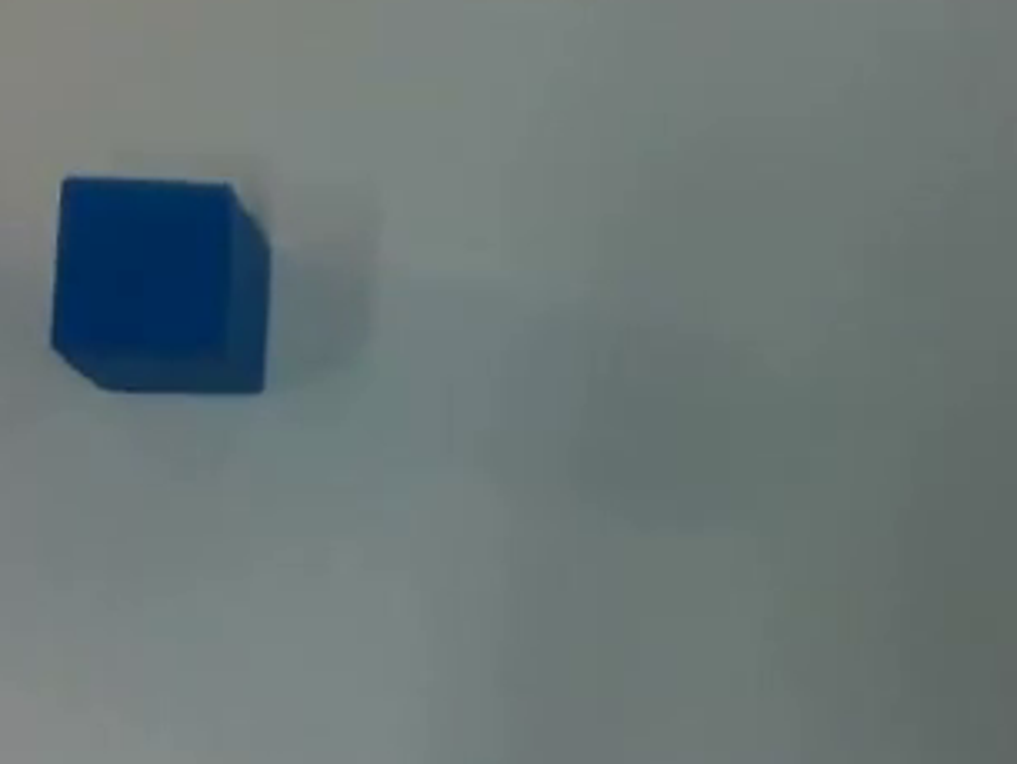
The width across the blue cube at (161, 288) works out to 4.1 cm.
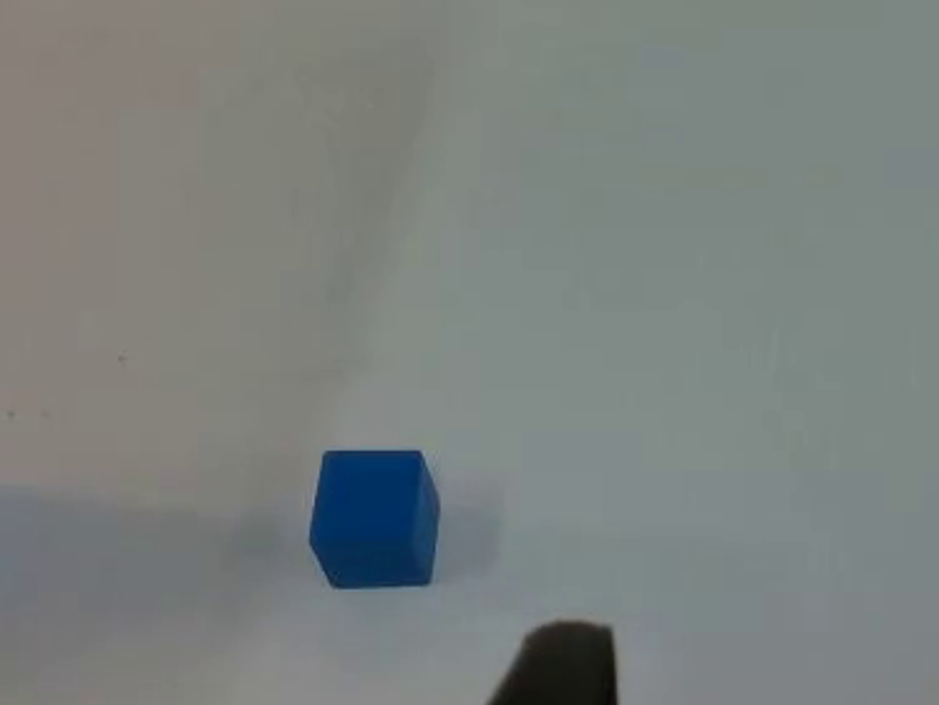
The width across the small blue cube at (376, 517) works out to 3.3 cm.
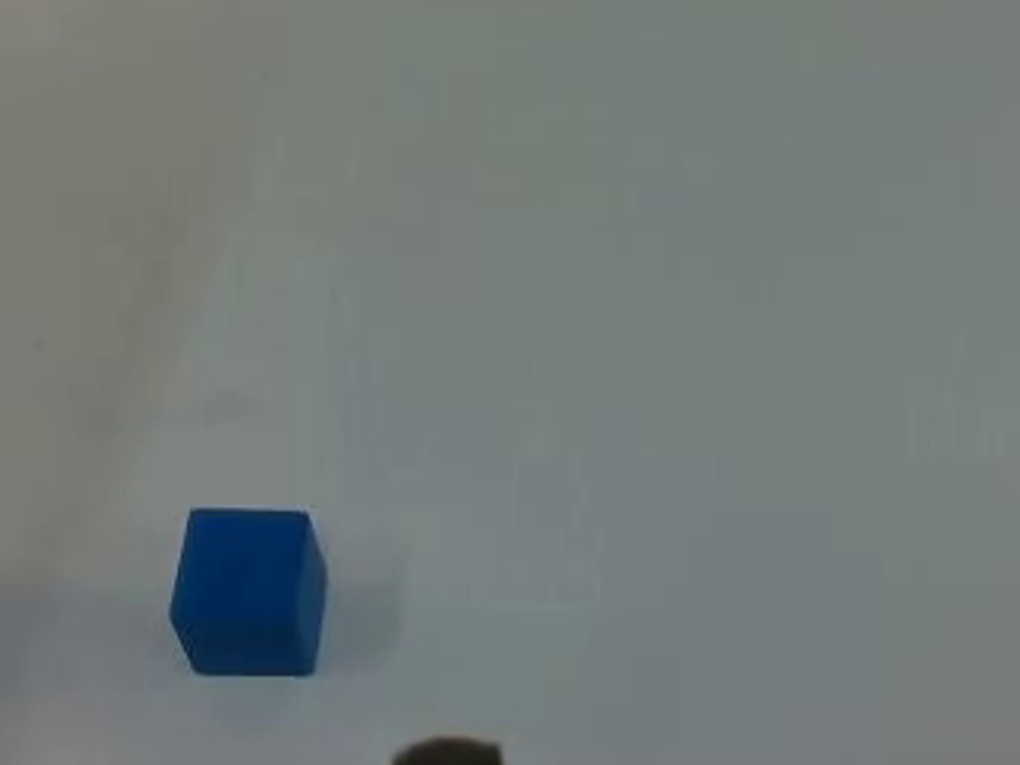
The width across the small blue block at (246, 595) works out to 3.2 cm.
